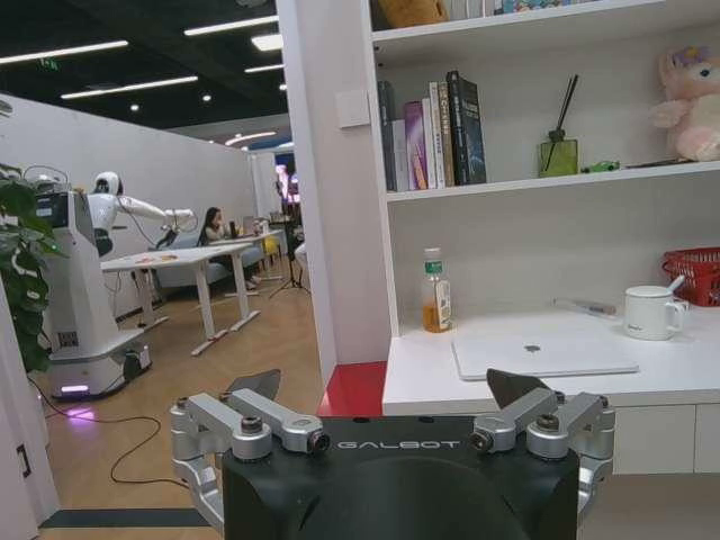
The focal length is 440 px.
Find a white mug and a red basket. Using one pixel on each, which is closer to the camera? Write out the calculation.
White mug: pixel (654, 317), depth ≈ 86.7 cm
Red basket: pixel (699, 264), depth ≈ 101.5 cm
Compare the depths: 86.7 < 101.5
Closer to the camera: white mug
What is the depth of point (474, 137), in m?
1.090
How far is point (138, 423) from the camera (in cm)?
237.0
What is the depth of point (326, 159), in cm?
123.0
